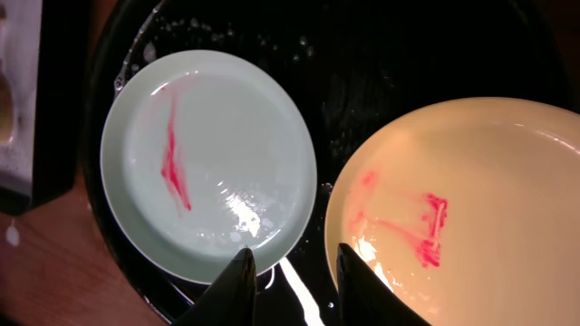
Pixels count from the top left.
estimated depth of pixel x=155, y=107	25.3 cm
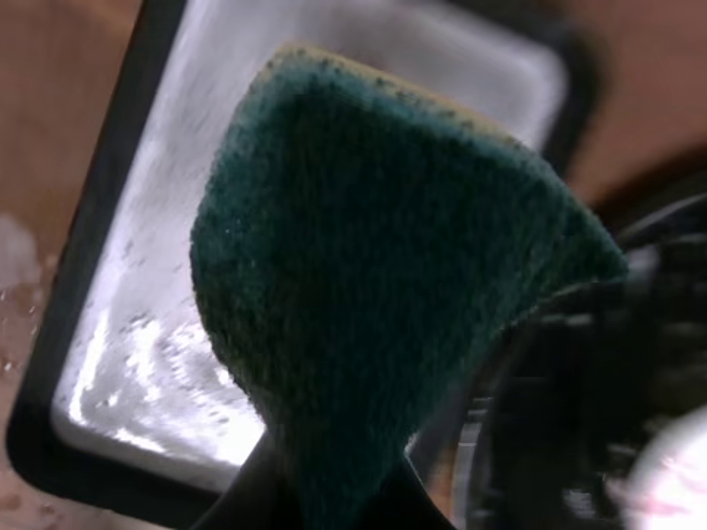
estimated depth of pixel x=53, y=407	22.4 cm
